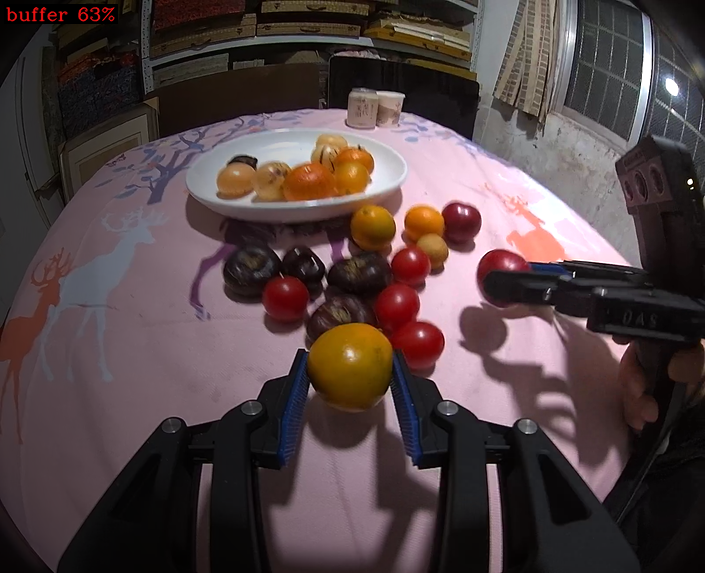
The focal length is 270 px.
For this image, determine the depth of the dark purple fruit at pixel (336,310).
15.9 centimetres.
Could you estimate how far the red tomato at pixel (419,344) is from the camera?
14.2 centimetres.
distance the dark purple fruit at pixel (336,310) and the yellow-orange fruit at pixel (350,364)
6.2 centimetres.
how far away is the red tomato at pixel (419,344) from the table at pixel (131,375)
18.0 centimetres.
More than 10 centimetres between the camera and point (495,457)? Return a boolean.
False
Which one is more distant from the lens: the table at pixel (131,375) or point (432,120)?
Point (432,120).
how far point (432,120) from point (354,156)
148.0 centimetres.
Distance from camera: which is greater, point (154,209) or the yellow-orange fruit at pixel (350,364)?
Point (154,209).
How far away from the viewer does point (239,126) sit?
49.7 centimetres.
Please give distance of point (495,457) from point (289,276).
14.7 centimetres.
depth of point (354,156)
27.3 centimetres.
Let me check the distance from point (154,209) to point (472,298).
35.9 centimetres.
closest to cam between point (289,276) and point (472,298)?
Point (289,276).
